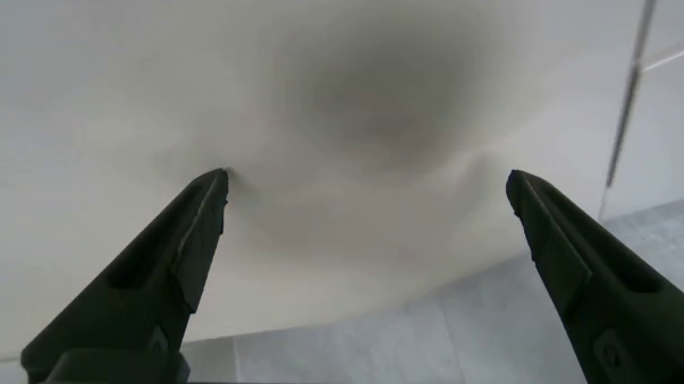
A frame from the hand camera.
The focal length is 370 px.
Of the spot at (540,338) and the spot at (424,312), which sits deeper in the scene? the spot at (424,312)
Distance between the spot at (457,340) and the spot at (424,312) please 3.0 in
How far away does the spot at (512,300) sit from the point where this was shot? 25.0 in
